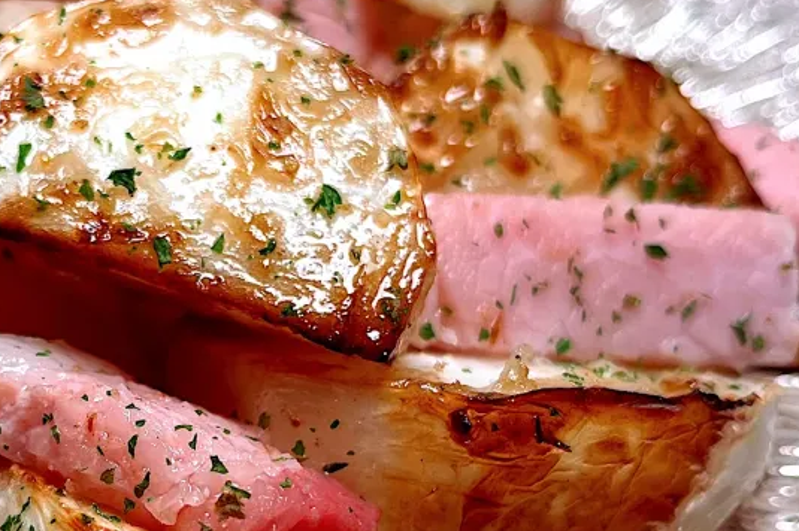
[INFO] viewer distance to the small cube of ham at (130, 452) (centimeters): 15.3
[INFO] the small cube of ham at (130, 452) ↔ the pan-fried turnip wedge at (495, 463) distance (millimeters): 29
